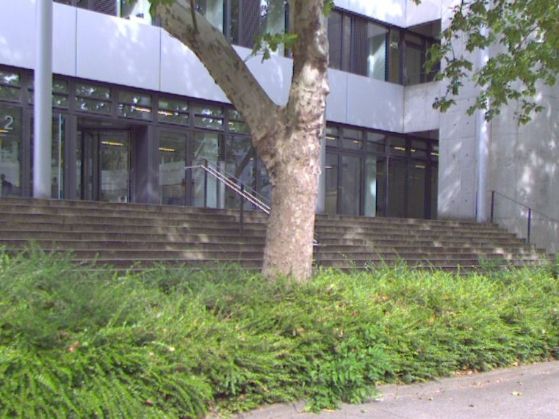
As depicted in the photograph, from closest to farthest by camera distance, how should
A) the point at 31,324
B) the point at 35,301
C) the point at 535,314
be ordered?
the point at 31,324
the point at 35,301
the point at 535,314

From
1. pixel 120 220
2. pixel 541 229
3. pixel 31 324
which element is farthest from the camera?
pixel 541 229

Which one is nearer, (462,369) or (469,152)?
(462,369)

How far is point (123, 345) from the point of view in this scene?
479cm

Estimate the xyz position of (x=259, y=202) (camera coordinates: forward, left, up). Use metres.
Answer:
(27.00, 0.73, 0.22)

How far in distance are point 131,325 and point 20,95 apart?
46.6ft

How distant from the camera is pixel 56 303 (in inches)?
188

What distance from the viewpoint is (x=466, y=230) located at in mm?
21508

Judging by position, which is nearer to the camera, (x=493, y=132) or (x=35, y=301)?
(x=35, y=301)

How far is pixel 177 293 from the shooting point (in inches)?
235

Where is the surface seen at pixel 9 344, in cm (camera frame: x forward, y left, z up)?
(437, 166, -80)

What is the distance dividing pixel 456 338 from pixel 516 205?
17.9 metres

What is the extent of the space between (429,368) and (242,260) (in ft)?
7.55

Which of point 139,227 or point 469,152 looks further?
point 469,152

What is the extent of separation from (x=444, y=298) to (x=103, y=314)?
4124mm

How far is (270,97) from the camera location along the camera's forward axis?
688 cm

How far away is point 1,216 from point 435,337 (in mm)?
8224

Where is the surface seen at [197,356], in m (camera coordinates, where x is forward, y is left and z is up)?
(5.36, 0.61, -1.05)

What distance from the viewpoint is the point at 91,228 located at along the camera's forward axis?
1286cm

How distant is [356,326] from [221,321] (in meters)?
1.34

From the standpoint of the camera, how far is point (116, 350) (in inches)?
186

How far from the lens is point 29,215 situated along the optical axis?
41.7 ft

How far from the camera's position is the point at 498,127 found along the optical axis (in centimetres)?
2438
